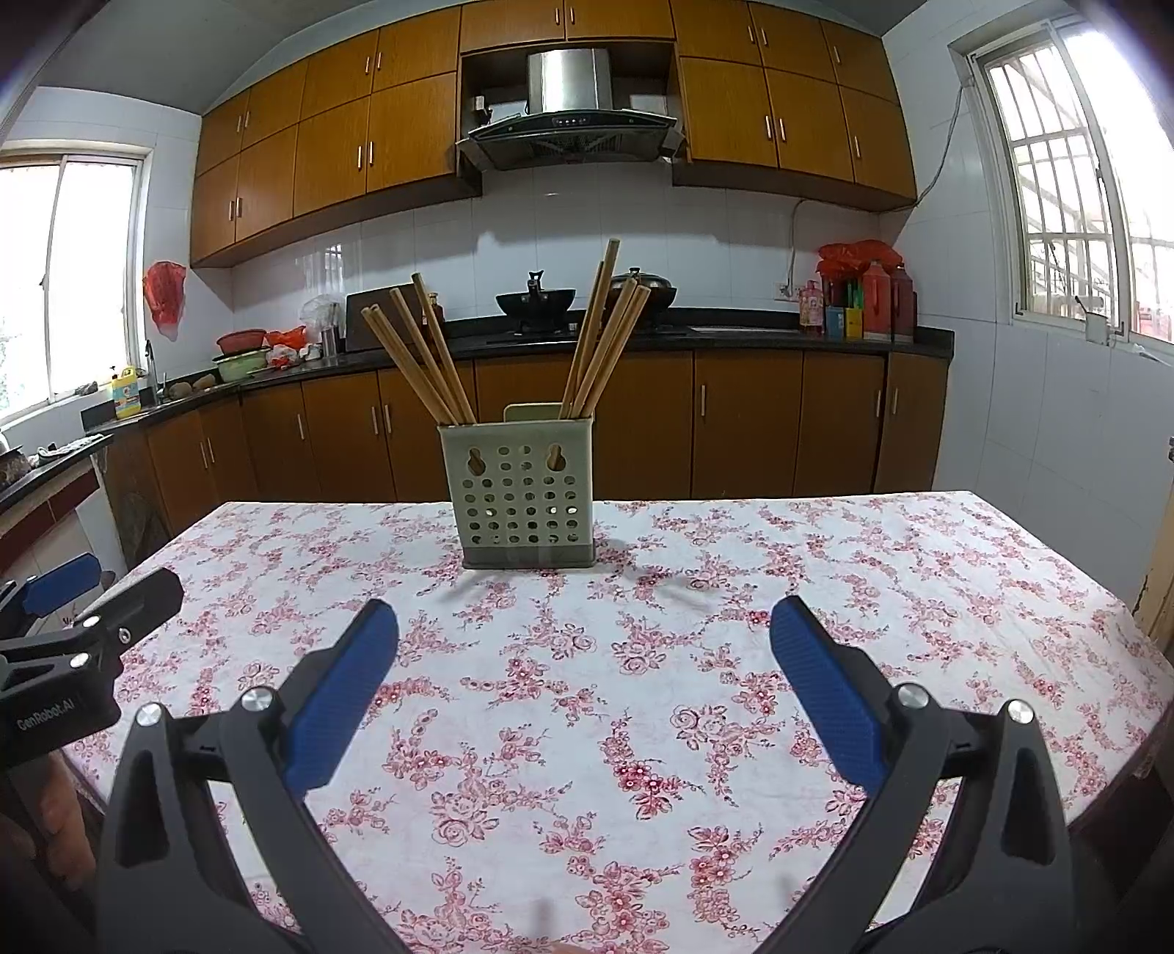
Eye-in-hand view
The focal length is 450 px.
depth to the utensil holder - 38.7cm
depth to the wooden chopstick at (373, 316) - 30.0cm
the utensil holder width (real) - 12.8cm
